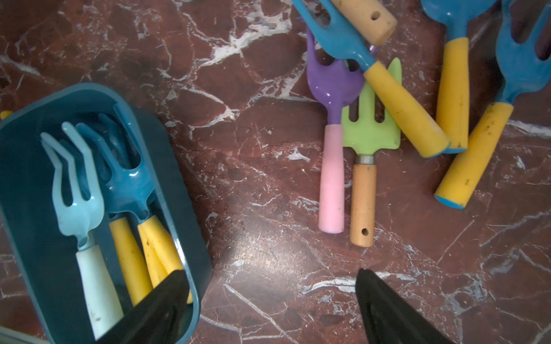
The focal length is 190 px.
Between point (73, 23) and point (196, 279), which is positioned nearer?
point (196, 279)

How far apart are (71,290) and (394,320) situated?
0.306 meters

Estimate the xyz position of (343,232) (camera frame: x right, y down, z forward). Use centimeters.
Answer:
(8.6, 7.0, 22.8)

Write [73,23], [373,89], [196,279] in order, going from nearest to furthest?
1. [196,279]
2. [373,89]
3. [73,23]

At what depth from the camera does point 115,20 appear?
0.233m

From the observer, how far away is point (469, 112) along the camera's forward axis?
0.208 metres

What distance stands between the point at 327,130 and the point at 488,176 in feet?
0.606

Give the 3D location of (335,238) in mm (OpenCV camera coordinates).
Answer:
(77, 76, 229)

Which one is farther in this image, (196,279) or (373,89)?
(373,89)

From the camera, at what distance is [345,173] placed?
22.4 centimetres

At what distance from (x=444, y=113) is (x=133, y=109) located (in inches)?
11.74

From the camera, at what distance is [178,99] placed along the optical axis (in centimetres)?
23.3

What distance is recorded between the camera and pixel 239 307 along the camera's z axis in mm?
244

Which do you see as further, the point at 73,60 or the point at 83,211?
the point at 73,60

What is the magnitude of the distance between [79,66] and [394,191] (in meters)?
0.405

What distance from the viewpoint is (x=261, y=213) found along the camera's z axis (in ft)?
0.767

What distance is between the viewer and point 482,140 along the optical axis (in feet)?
0.620

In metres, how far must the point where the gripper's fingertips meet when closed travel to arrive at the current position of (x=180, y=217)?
0.128

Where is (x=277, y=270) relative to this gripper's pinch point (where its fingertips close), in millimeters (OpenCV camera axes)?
(8, 65, 142)

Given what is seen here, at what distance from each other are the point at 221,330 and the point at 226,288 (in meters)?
0.053

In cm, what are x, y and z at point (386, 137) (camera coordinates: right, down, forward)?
(12.5, -3.1, 20.8)

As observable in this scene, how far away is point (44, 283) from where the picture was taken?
196mm

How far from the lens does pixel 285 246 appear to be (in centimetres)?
23.4

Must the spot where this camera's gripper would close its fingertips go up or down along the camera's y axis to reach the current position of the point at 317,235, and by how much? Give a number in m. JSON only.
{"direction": "down", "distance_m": 0.023}

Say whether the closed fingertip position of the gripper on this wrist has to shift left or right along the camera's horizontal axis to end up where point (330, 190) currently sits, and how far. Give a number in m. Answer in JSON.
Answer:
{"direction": "right", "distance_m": 0.060}

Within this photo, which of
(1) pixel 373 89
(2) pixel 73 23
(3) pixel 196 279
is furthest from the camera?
(2) pixel 73 23

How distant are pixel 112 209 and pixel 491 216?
413 mm
